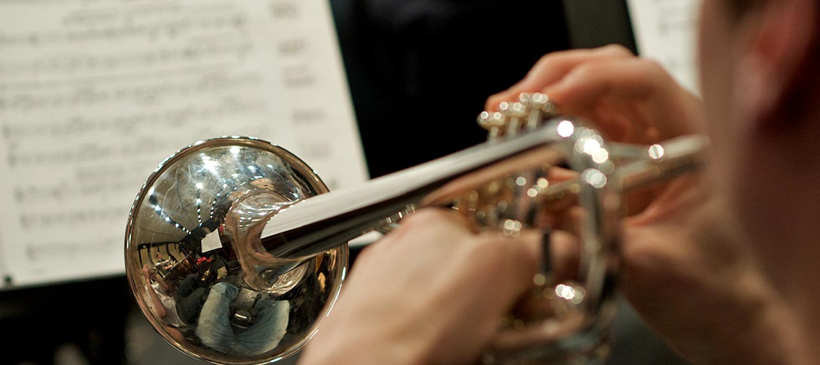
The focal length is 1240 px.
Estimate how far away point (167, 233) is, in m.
0.66
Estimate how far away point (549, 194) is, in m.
0.50
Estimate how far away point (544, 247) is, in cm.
49.4
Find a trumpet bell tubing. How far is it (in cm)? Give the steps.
Pixel: (293, 233)
Edges: (125, 262), (699, 159)
Apparent span = √((699 − 125)² + (262 − 159)²) = 583 px
Physical span ≈ 30.0 cm
Depth = focal length × physical span / apparent span = 1240 × 30.0 / 583 = 63.8 cm
